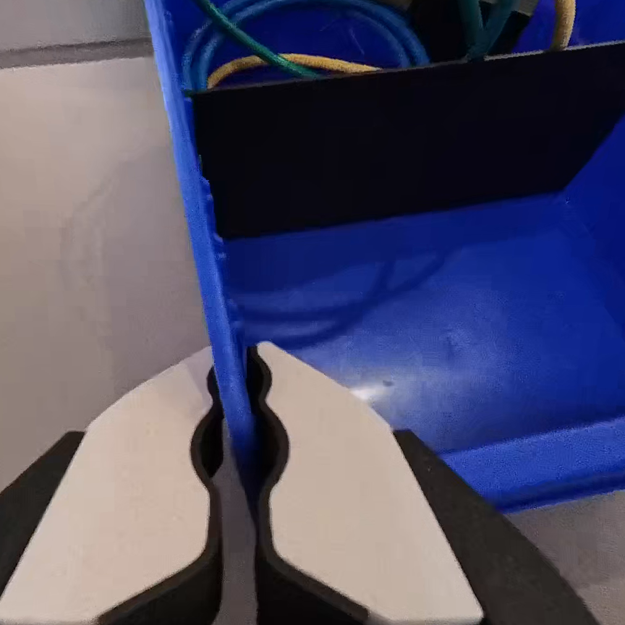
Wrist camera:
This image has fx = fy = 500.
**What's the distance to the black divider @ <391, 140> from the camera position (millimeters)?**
222 millimeters

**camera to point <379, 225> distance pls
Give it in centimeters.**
26.3 centimeters

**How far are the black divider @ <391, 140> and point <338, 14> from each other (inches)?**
4.8 inches

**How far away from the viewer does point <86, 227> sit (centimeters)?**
28.3 centimeters

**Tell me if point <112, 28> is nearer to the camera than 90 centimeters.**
yes

